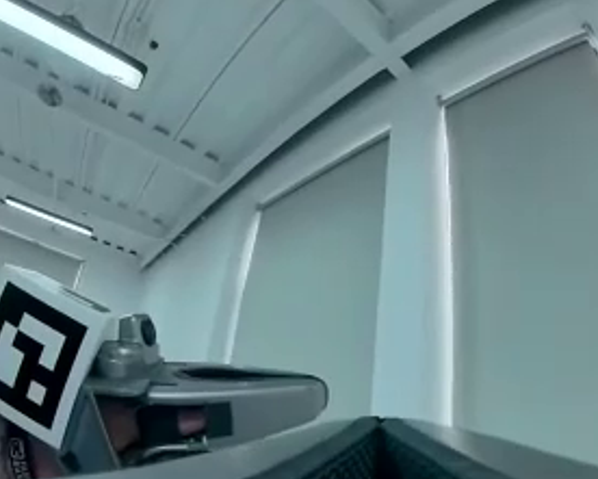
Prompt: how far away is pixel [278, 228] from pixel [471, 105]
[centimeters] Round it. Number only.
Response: 153

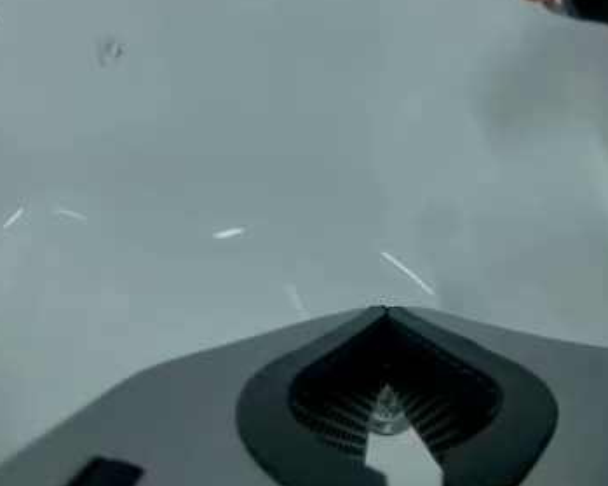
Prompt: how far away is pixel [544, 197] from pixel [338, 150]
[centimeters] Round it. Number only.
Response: 25

